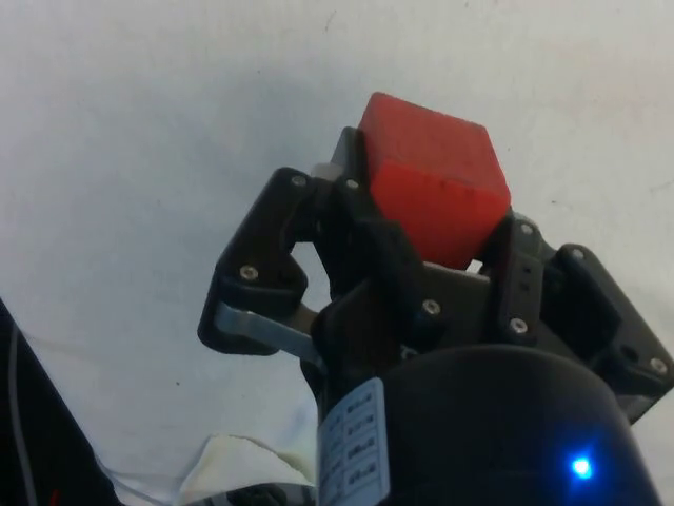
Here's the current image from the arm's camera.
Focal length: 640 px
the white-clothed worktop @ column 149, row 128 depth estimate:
0.445 m
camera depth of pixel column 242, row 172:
0.467 m
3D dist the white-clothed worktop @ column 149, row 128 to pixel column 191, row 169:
0.041 m
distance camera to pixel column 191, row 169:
0.466 m
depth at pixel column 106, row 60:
0.413 m
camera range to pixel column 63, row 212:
0.495 m
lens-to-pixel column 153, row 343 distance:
0.593 m
